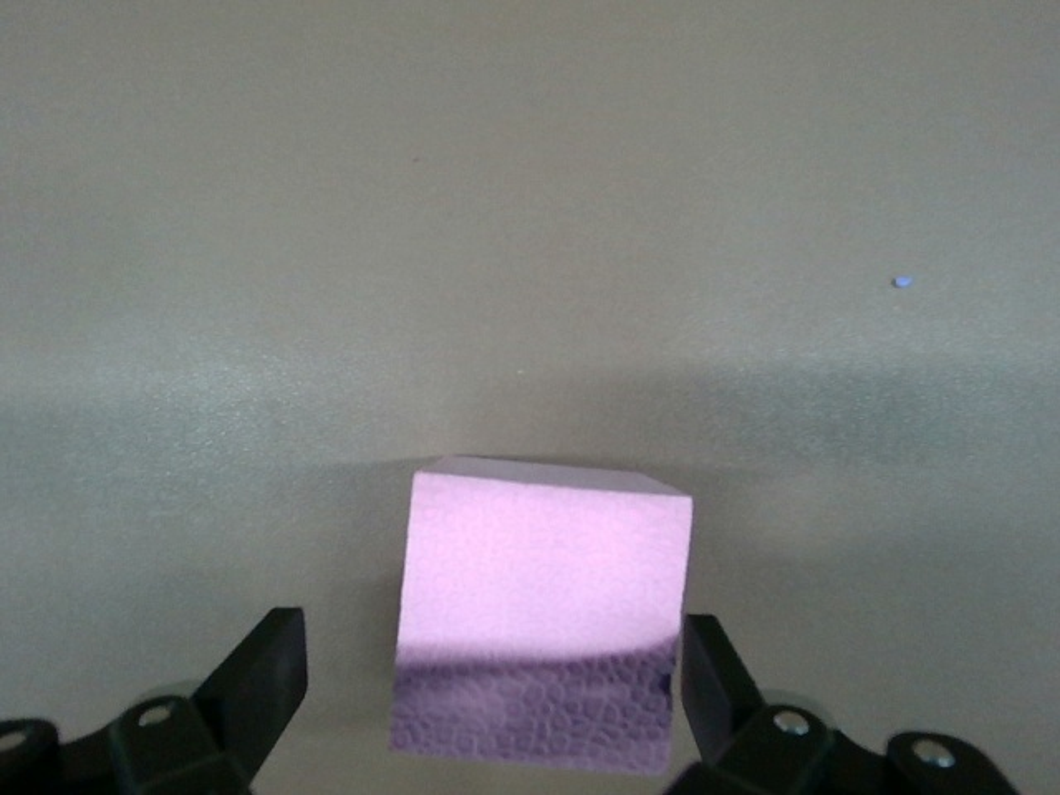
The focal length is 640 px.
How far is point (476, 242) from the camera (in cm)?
19.9
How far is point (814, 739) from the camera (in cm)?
9.3
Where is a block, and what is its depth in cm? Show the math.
Pixel: (542, 592)
Edges: (401, 601), (678, 627)
Size in pixels = sqrt((678 - 401)^2 + (627 - 601)^2) = 278 px
Actual size: about 5.9 cm
Depth = focal length * actual size / size in pixels = 640 * 5.9 / 278 = 13.6 cm
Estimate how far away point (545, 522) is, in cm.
13.6
